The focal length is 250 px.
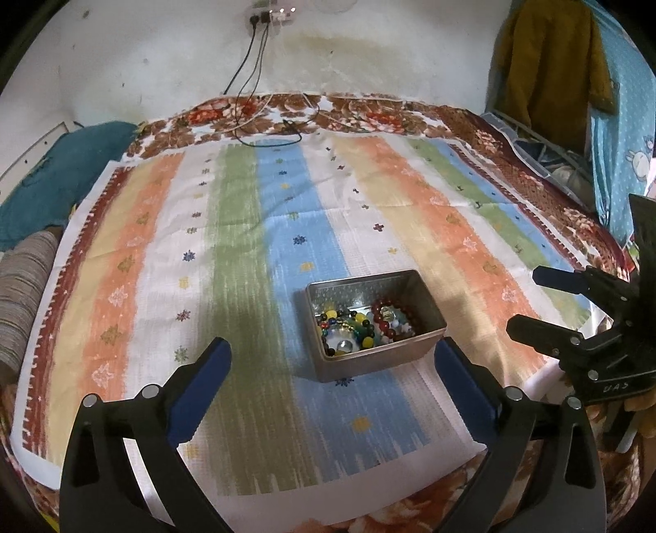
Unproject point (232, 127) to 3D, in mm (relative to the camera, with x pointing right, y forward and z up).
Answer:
(-334, 700, 481)

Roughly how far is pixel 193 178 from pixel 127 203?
0.180 metres

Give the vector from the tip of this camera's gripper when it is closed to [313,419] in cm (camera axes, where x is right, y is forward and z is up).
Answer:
(-2.0, 9.6, -11.7)

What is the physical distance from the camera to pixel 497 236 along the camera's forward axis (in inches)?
18.82

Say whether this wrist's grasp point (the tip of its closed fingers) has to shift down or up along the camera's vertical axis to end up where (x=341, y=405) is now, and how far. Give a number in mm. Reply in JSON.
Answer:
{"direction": "down", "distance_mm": 108}

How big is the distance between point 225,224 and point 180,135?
1.820 feet

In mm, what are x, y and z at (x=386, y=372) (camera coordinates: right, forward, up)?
(62, 271, -118)

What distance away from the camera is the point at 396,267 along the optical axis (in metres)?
0.382

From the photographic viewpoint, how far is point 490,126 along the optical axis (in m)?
0.934

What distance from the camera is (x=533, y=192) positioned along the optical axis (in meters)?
0.698

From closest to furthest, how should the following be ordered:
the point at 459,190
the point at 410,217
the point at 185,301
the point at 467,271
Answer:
the point at 185,301
the point at 467,271
the point at 410,217
the point at 459,190

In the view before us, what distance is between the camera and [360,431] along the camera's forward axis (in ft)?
0.717

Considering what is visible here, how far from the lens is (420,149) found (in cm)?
73.8

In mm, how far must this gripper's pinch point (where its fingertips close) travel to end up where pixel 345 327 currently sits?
179

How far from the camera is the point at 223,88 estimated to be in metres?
0.722

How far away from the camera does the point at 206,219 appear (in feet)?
1.366

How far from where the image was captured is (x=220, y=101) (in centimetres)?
74.8

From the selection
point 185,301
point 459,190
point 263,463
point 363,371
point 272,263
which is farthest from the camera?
point 459,190

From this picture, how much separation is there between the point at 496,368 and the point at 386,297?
0.186 m

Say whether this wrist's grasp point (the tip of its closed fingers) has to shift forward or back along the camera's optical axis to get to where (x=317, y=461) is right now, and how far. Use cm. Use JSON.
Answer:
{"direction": "forward", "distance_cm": 6.2}

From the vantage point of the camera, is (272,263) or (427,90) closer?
(272,263)

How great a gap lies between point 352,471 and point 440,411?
0.381 ft

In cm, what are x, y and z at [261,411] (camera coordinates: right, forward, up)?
(-7.3, 22.4, -14.5)

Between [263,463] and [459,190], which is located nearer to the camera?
[263,463]

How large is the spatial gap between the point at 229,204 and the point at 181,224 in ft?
0.337

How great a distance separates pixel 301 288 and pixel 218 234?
179mm

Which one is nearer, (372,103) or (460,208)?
(460,208)
